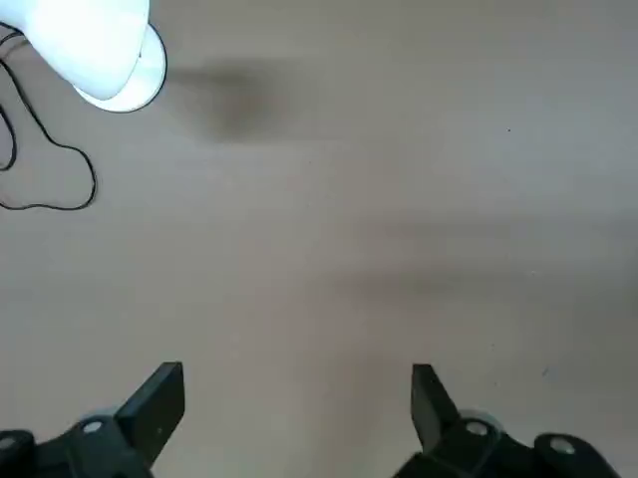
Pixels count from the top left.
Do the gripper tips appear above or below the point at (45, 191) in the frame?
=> below
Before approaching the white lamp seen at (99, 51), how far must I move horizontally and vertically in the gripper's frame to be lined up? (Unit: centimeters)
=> left by 15.8 cm, up by 17.6 cm
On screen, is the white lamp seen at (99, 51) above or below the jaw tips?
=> above
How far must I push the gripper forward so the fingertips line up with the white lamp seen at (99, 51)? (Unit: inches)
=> 5.8 in
